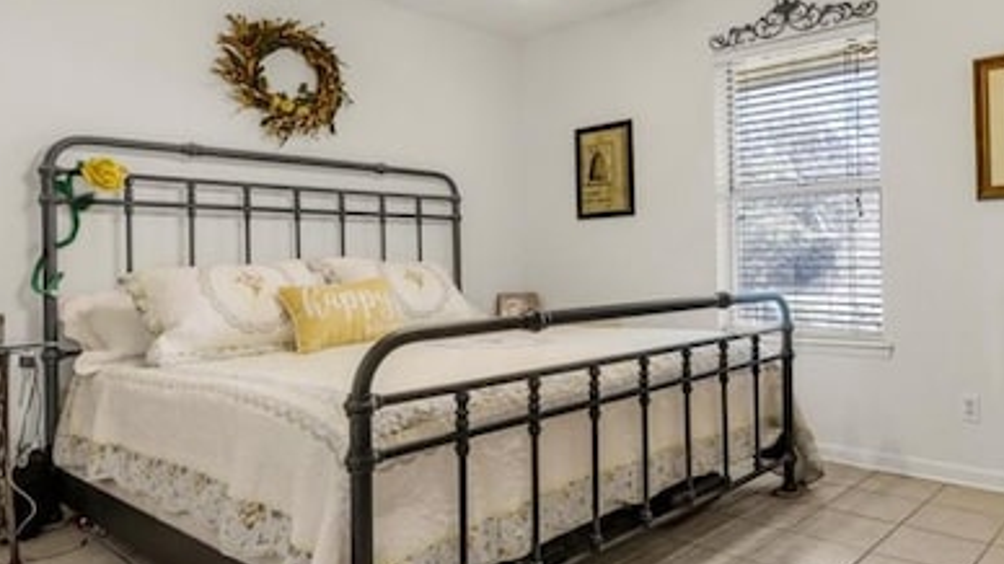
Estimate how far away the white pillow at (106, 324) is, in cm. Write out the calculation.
Edges: (62, 332), (151, 332)
Physical span: about 32.9 cm
Span in the image = 151 - 62 = 89 px
Focal length: about 740 px
Distance from the camera = focal length * physical span / span in the image = 740 * 32.9 / 89 = 273.6 cm
